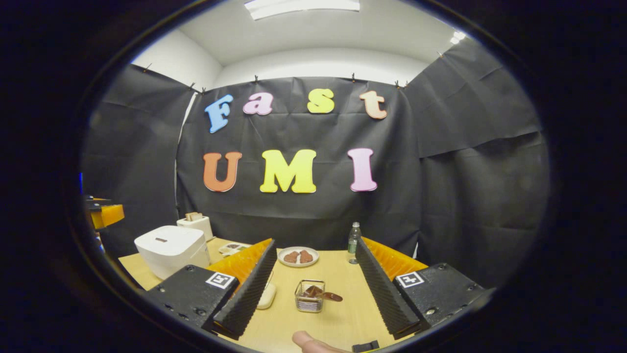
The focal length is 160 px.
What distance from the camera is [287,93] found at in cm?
101.8

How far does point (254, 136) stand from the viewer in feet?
3.242

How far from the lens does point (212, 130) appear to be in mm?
951

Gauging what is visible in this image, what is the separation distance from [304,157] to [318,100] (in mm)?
498

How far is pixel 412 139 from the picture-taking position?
0.932m

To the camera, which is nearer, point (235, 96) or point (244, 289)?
point (244, 289)

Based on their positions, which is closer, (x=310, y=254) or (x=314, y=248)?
(x=310, y=254)

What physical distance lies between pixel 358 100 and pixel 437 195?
92.5cm

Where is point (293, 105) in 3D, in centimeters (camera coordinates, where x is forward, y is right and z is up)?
(101.2, -14.6, 60.0)

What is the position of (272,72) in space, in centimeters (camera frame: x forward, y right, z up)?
(108.4, -37.8, 110.1)

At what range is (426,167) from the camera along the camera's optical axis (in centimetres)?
84.3

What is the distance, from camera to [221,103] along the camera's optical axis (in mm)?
984

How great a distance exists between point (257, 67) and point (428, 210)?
2.018 metres

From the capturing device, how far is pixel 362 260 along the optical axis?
11.9 cm

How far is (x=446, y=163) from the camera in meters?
0.652

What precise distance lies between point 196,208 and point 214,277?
44.47 inches
